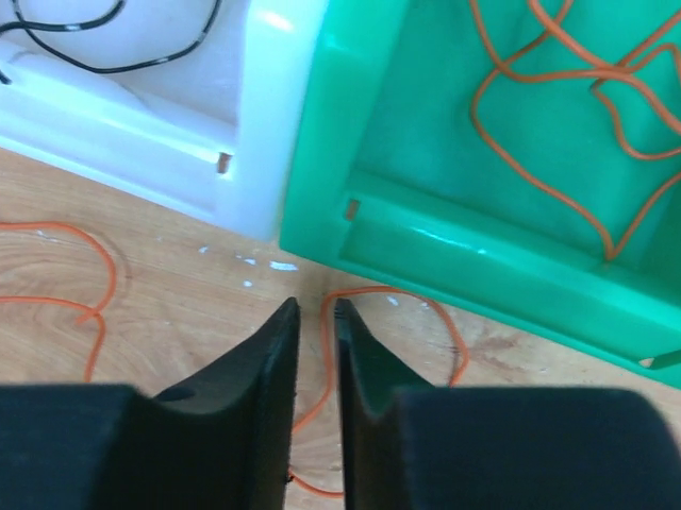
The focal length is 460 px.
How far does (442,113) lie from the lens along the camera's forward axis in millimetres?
138

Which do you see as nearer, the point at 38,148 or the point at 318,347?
the point at 38,148

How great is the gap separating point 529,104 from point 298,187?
0.086m

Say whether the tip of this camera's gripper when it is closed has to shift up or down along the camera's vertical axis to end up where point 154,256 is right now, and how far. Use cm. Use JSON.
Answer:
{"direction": "up", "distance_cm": 1.8}

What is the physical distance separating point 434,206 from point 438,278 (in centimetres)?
1.8

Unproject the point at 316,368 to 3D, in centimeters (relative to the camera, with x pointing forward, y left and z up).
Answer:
(15.9, 0.8, -3.9)

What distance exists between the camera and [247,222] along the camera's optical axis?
0.363 ft

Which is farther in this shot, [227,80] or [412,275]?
[227,80]

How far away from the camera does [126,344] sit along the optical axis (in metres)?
0.157

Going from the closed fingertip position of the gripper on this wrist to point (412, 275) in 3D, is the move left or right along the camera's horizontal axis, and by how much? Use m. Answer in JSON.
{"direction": "right", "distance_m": 0.025}

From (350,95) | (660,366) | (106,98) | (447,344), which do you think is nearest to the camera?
(350,95)

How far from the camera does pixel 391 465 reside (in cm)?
3.9

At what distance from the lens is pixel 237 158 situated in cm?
9.3

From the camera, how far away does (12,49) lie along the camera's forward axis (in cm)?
9.7

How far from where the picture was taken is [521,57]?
5.32 inches

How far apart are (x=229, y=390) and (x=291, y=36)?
0.057 m

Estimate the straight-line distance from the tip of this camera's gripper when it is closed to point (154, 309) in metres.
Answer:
0.056

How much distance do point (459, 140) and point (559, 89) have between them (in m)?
0.033

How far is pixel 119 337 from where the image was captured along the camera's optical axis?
0.513 feet

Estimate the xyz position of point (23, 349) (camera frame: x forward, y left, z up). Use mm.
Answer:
(157, 110, -33)

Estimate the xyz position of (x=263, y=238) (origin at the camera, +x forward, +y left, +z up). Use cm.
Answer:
(11.5, 1.9, 0.4)

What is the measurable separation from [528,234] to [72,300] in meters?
0.148

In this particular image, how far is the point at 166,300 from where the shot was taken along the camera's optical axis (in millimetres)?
154

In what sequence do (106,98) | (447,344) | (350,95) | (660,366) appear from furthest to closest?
(447,344) > (660,366) > (106,98) > (350,95)

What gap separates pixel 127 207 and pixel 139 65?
0.145 feet

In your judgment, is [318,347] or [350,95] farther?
[318,347]

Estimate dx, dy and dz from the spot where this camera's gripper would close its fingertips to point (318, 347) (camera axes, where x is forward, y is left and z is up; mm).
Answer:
(8, 0, -13)
